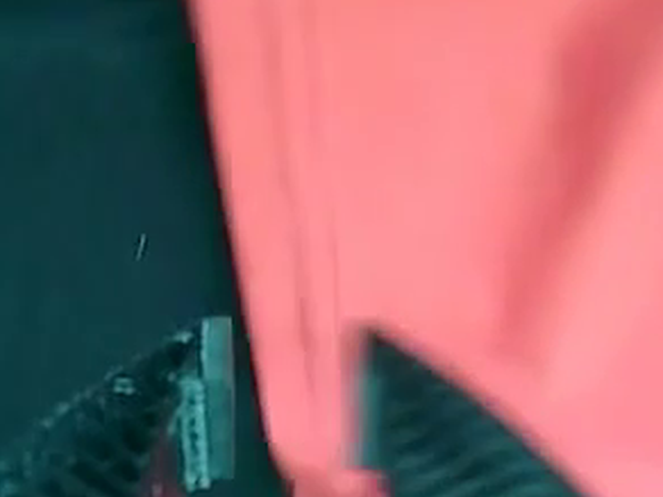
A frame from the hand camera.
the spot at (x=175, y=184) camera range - 0.210 meters
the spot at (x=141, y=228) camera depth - 0.212 meters
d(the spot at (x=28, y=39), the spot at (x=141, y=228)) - 0.043 meters
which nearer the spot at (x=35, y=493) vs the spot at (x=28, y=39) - The spot at (x=35, y=493)
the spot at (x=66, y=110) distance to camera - 0.204 meters
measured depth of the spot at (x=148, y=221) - 0.212 meters
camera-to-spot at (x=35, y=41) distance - 0.200 meters
